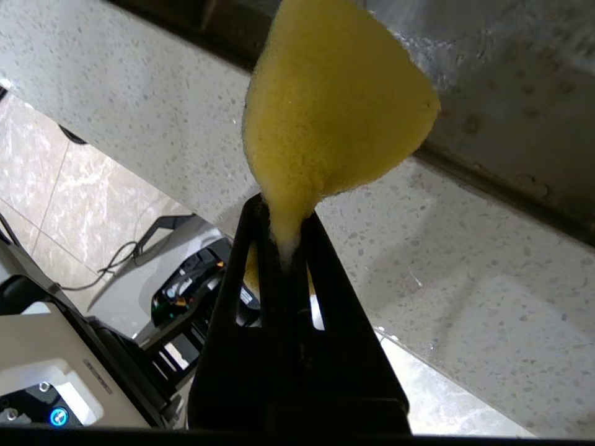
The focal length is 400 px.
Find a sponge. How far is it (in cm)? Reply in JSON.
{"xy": [330, 117], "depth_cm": 10.3}
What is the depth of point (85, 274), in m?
1.47
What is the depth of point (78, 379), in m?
0.34
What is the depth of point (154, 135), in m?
0.28
